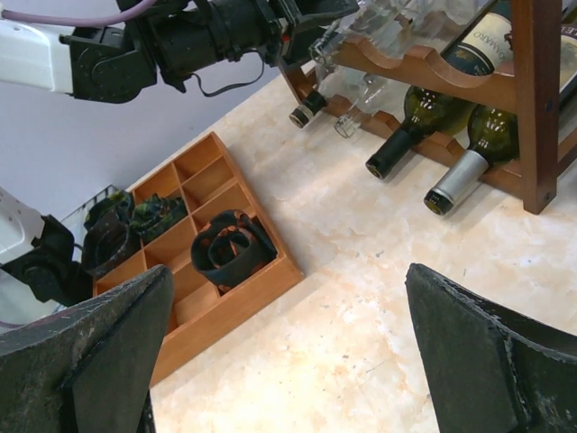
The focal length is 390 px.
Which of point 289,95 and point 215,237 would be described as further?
point 289,95

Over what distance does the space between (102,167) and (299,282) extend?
57.1 centimetres

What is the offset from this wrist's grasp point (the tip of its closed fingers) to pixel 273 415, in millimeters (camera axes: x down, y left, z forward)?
(169, 15, 223)

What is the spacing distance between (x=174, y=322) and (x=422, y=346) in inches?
16.38

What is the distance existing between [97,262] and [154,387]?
0.21 metres

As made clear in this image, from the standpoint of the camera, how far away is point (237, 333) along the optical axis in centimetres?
45.1

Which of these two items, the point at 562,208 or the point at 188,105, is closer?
the point at 562,208

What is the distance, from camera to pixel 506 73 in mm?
292

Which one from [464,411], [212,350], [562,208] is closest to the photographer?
[464,411]

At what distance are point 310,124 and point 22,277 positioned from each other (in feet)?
1.52

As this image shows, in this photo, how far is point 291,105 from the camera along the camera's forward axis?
0.70 meters

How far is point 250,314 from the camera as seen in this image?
451 millimetres

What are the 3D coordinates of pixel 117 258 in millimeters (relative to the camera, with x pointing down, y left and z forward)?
(59, 240, 553)

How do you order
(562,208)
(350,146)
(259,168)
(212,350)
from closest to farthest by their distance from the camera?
(562,208)
(212,350)
(350,146)
(259,168)

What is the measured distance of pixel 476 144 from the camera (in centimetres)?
39.3

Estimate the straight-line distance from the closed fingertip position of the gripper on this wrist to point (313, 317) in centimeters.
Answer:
28.3

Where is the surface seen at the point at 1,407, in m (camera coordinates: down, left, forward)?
(0.030, 0.046, 0.063)

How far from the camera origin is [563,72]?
0.36 m

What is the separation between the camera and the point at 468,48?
0.44 metres

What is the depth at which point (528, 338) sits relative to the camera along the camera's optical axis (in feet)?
0.25

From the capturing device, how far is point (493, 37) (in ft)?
1.42

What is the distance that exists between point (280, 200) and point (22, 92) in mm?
513

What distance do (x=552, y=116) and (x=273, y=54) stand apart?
0.886ft

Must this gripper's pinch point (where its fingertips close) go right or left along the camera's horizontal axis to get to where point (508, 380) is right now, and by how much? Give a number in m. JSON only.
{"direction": "right", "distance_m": 0.044}

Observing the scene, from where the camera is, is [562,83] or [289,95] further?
[289,95]

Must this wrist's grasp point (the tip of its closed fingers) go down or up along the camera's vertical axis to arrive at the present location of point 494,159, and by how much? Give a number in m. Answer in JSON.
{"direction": "up", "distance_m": 0.079}

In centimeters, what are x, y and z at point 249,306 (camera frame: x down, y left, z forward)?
(10.2, 4.4, 44.4)
